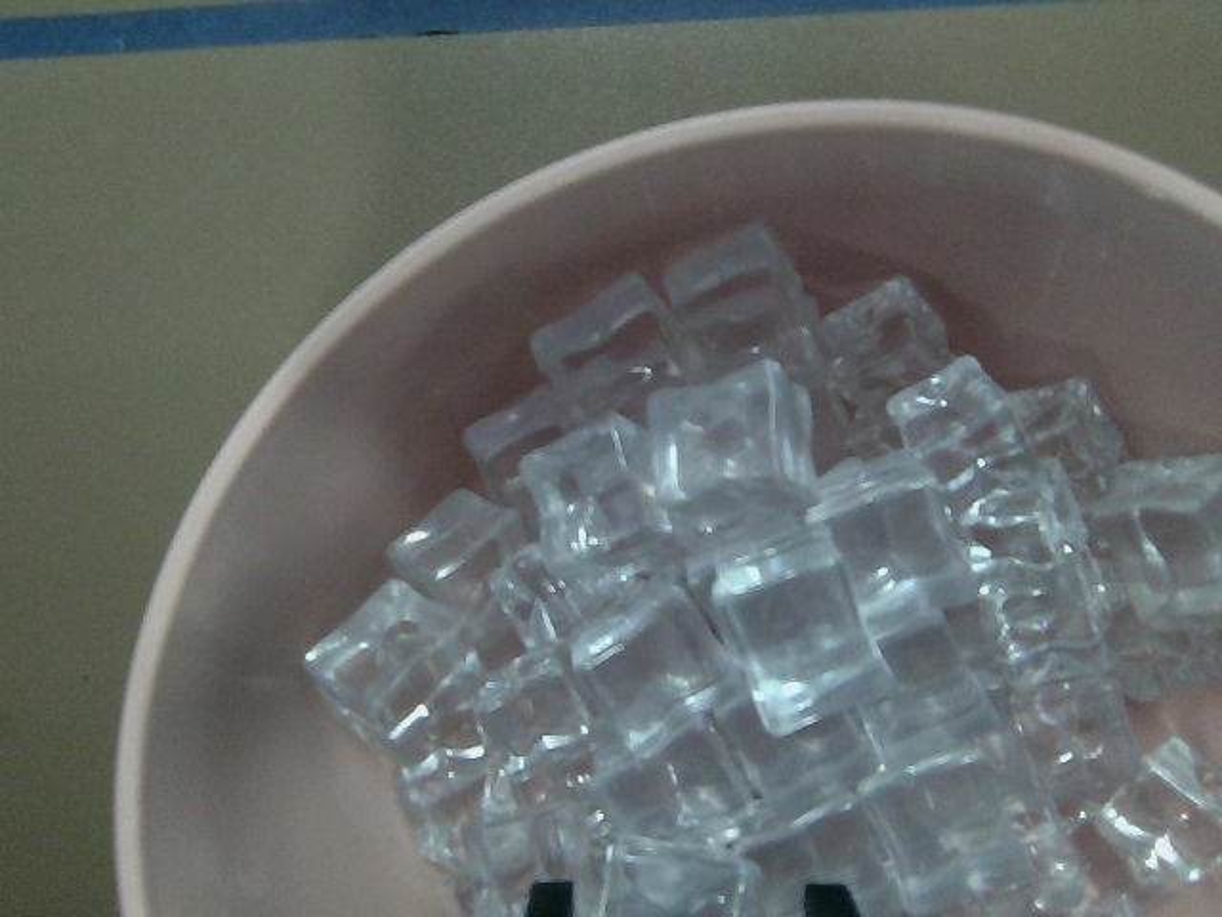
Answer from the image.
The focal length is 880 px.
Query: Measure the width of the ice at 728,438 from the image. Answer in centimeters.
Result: Looks like 2.8 centimeters.
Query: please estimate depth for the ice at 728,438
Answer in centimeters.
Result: 15.0 centimeters from the camera.
